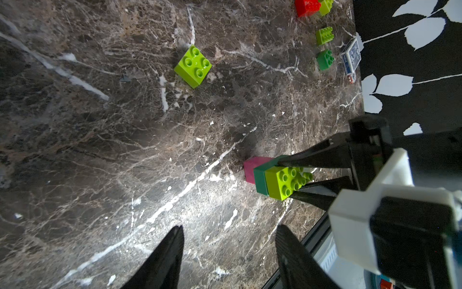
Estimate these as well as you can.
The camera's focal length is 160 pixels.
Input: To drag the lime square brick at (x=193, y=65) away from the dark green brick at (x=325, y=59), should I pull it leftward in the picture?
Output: yes
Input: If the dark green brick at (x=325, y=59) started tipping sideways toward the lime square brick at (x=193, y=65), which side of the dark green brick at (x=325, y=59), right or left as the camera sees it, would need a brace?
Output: left
